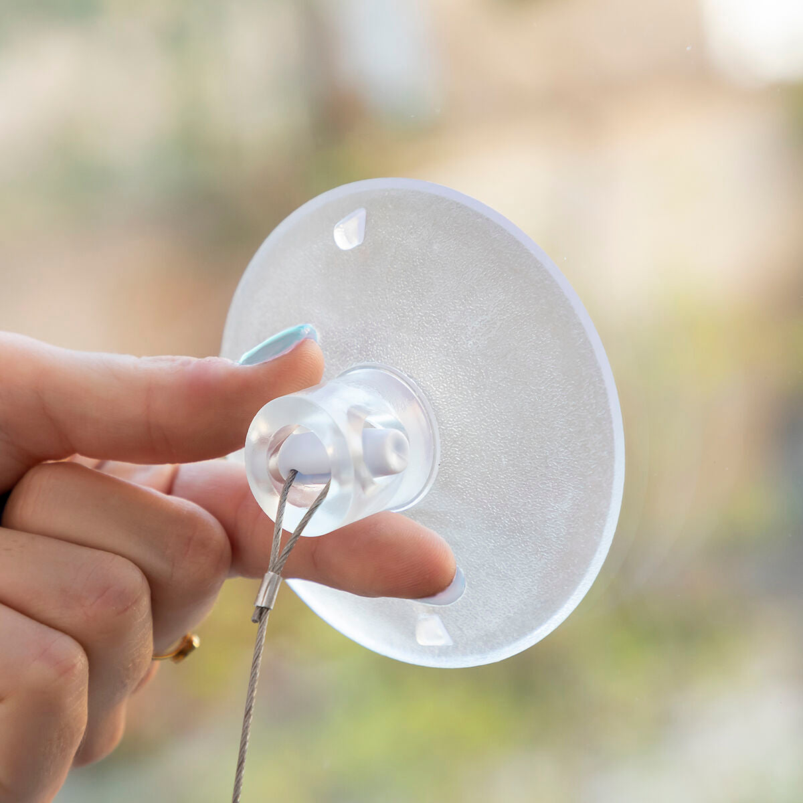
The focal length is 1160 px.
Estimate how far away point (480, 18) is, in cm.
25.0
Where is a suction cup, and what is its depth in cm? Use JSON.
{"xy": [438, 412], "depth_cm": 20.1}
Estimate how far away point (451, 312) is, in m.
0.196
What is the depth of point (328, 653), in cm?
29.6
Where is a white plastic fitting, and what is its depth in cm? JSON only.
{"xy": [344, 447], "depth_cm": 17.4}
